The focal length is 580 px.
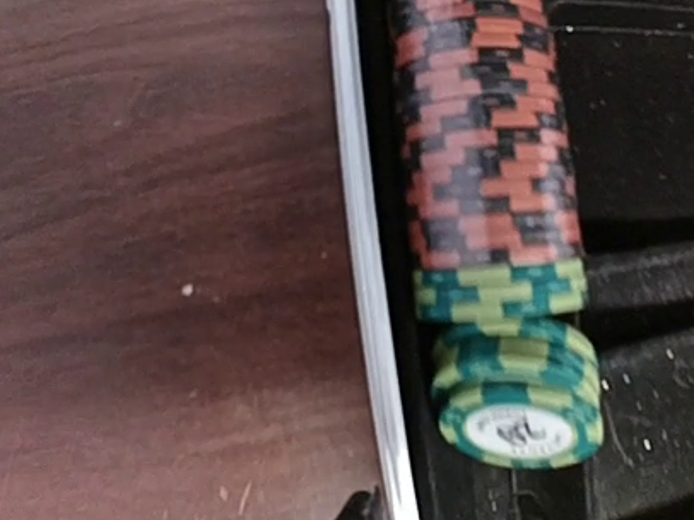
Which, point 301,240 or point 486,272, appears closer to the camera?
point 486,272

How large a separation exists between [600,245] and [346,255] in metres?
0.071

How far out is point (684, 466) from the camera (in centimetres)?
15.0

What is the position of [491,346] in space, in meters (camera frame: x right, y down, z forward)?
(0.030, 0.018, 0.117)

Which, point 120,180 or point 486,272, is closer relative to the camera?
point 486,272

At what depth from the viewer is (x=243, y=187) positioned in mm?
150

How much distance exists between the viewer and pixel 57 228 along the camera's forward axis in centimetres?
14.7

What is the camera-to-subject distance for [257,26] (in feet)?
0.495

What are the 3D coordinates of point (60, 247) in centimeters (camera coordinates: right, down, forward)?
(-8.0, -0.2, 14.7)

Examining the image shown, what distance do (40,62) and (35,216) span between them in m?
0.045

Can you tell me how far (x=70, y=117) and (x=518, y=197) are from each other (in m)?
0.122

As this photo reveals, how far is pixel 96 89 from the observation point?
0.486ft

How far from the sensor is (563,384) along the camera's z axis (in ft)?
0.374

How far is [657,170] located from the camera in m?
0.151

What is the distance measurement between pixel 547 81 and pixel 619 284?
0.219 feet

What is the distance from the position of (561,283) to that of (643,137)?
0.233ft

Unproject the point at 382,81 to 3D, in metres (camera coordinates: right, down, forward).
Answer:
(0.007, -0.039, 0.122)

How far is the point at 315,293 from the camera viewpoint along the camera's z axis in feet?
0.494

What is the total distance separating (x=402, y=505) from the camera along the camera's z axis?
0.119m

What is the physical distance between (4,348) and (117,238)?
0.048 m

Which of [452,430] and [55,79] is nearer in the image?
[452,430]
